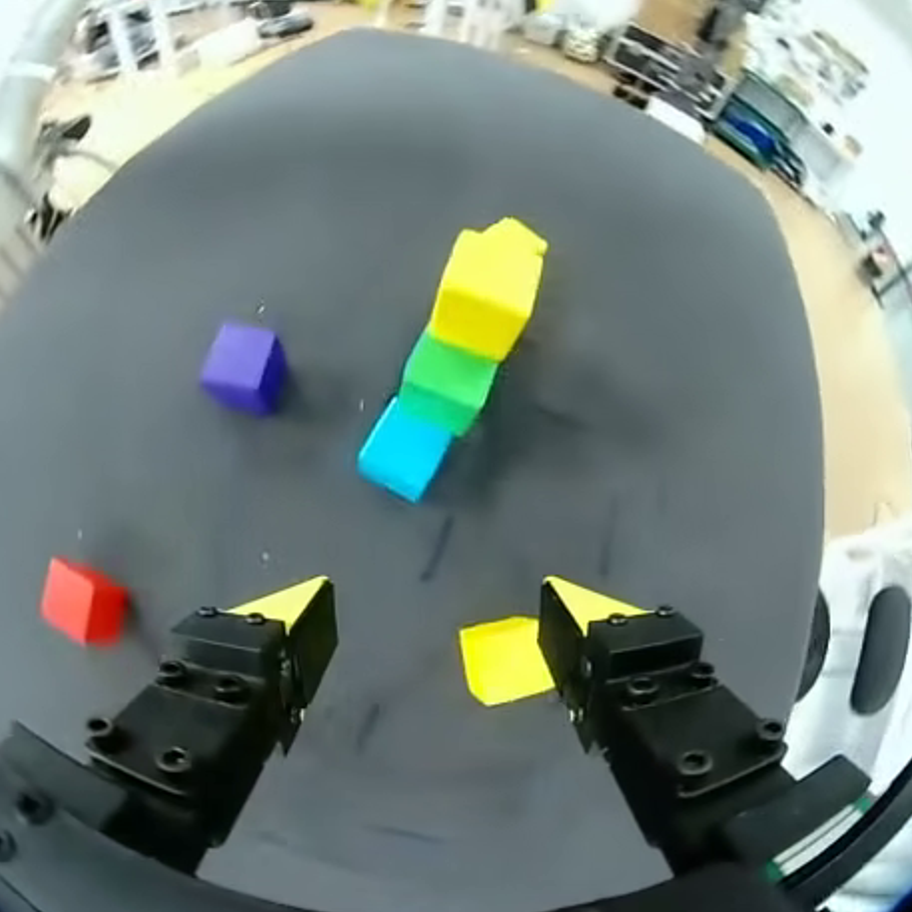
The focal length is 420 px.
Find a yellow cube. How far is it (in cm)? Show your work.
Pixel: (485, 298)
Opposite edges: (441, 280), (532, 310)
Span in pixels = sqrt((532 - 441)^2 + (310 - 280)^2) = 96 px
True span: about 3.0 cm
Distance from the camera = focal length * true span / span in pixels = 420 * 3.0 / 96 = 13.1 cm
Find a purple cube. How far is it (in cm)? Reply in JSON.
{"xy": [246, 368], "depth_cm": 16.6}
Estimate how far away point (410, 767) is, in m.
0.146
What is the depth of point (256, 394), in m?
0.169
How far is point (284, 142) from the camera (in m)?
0.267
